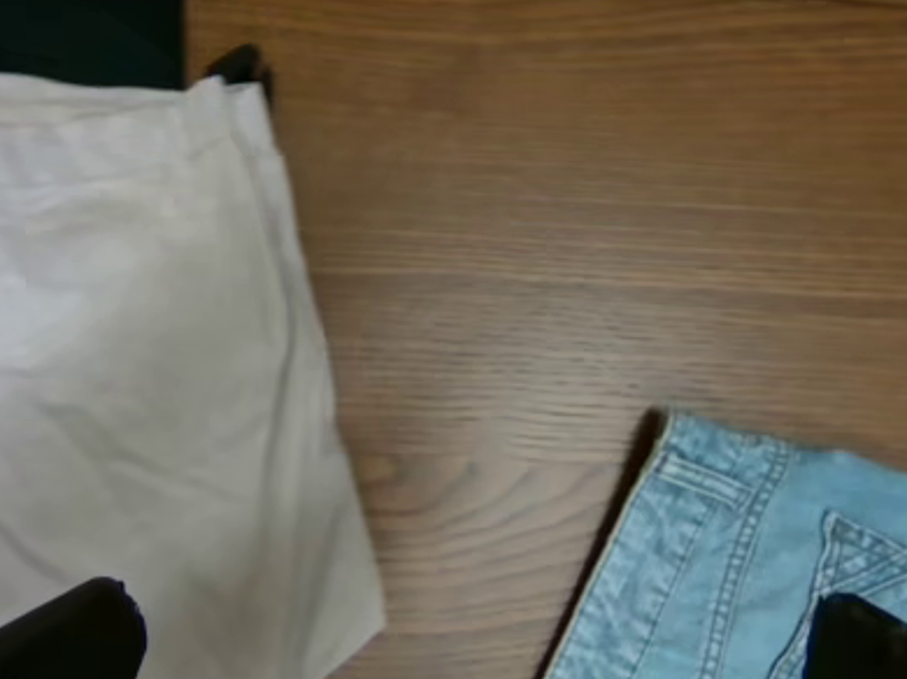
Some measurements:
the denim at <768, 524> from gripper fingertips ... 0.323 metres
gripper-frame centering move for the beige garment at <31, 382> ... 0.186 metres left; 0.078 metres down
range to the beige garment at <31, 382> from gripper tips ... 0.289 metres
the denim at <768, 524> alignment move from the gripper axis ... 0.148 metres right; 0.171 metres down
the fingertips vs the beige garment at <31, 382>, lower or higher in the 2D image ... lower
